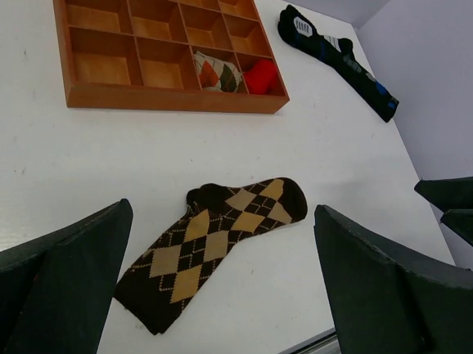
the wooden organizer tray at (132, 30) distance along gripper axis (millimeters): 352
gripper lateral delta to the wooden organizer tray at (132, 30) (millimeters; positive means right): -141
